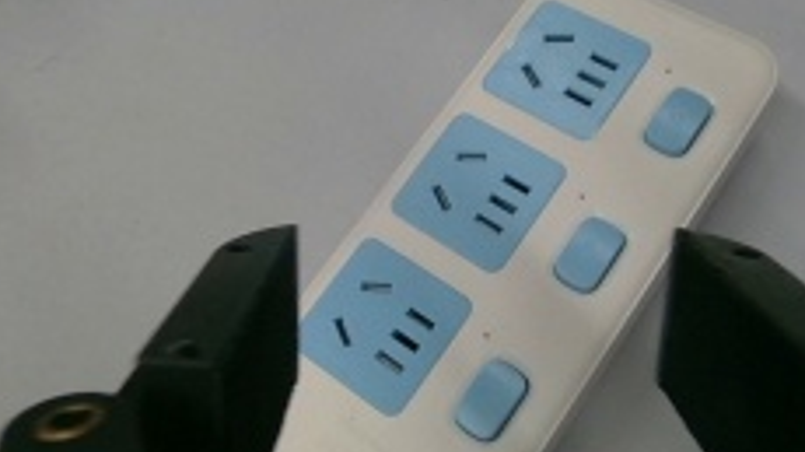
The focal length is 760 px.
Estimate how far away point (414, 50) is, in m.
0.248
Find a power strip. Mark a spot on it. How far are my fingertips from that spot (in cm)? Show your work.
Where the fingertips would meet: at (464, 282), depth ≈ 11.2 cm
Power strip: at (474, 296), depth ≈ 18.3 cm
Ahead = object depth - fingertip depth = 18.3 - 11.2 = 7.1 cm
Right of the fingertips ≈ 0.8 cm
Down from the fingertips ≈ 0.8 cm
Total distance = √(ahead² + right² + down²) = √(7.1² + 0.8² + 0.8²) = 7.2 cm
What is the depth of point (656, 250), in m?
0.180
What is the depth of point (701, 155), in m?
0.186
